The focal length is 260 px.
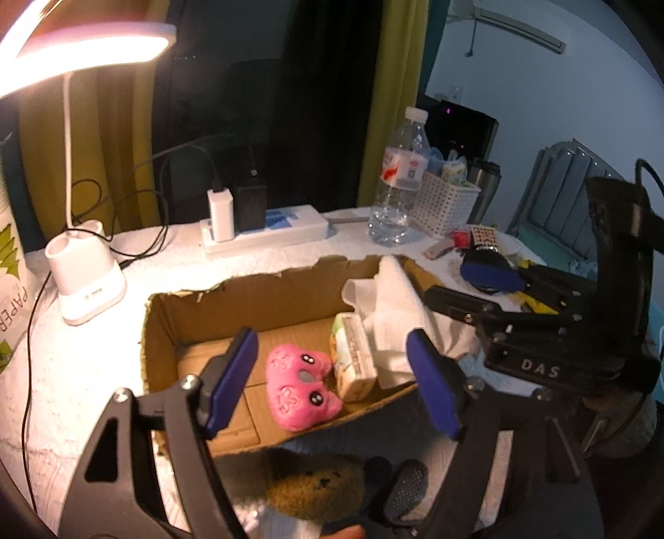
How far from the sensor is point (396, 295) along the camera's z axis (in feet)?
0.747

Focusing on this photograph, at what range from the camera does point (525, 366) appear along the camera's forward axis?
0.293ft

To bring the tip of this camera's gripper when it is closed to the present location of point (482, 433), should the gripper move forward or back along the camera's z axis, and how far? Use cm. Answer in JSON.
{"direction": "back", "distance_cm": 7.9}

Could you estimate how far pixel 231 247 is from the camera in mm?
318

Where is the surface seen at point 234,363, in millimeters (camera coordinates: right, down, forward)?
(-37, 38, 90)

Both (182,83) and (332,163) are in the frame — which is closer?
(182,83)

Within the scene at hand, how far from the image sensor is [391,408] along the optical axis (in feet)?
0.650

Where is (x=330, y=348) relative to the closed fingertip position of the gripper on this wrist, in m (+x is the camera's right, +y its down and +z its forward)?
(0.001, 0.036, 0.085)

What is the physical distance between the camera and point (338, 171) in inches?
39.84

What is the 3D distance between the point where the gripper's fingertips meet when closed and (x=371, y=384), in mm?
79

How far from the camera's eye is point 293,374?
17.5 centimetres

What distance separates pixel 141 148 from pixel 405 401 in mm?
551

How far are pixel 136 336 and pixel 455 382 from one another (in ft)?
0.894

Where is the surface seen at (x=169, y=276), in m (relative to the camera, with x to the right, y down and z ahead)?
(-0.199, 0.011, 0.273)

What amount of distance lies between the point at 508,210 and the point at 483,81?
43.28 inches

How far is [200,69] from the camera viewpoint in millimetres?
446

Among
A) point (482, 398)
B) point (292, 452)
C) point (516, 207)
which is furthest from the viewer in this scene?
point (516, 207)

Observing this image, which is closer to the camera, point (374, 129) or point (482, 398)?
point (482, 398)

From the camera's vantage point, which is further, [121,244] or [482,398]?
[121,244]

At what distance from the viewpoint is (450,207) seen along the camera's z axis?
42.3cm

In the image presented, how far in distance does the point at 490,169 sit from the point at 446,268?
0.275 m

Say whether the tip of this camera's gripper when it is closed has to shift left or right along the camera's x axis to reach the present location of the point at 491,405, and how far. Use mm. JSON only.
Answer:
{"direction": "right", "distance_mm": 52}

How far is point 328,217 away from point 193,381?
399 mm

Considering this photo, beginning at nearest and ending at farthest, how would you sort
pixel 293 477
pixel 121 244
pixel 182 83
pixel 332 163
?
pixel 293 477 < pixel 121 244 < pixel 182 83 < pixel 332 163

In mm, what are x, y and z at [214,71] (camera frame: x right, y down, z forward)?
(-309, -524, 476)

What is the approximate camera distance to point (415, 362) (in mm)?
104

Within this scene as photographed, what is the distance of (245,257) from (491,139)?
5.997ft
